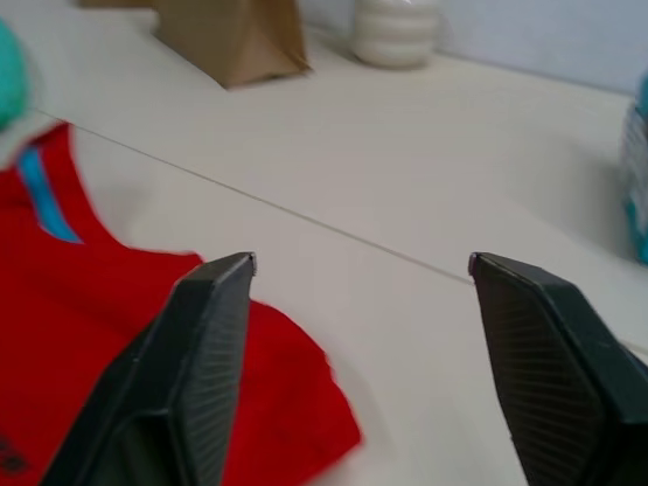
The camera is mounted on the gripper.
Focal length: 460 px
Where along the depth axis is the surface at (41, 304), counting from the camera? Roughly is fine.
21cm
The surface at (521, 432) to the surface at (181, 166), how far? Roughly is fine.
32cm
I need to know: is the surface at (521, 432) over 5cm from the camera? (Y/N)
Y
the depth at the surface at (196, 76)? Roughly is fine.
51cm
